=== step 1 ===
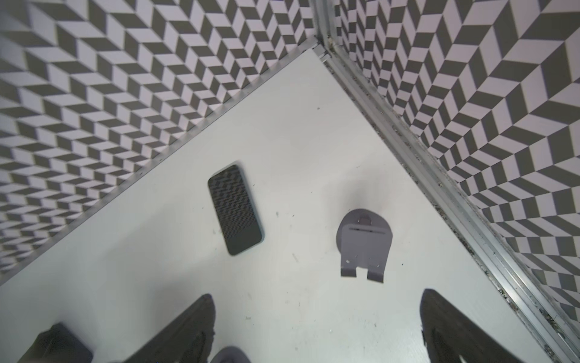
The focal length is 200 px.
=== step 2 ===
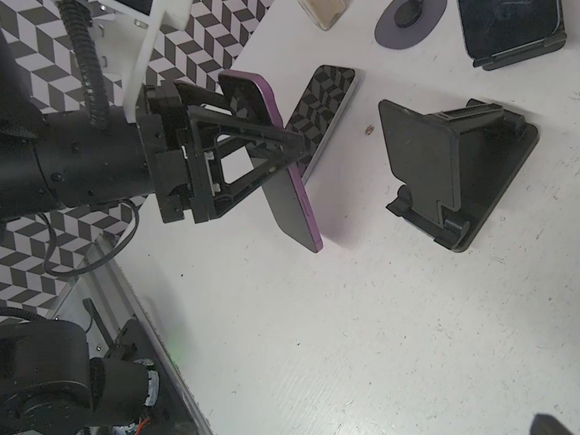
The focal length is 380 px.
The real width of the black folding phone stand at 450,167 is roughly 11.7 cm.
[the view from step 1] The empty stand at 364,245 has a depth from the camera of 24.1 cm.
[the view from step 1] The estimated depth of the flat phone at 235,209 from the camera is 36.3 cm.
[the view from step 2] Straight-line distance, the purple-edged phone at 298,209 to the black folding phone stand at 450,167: 12.5 cm.
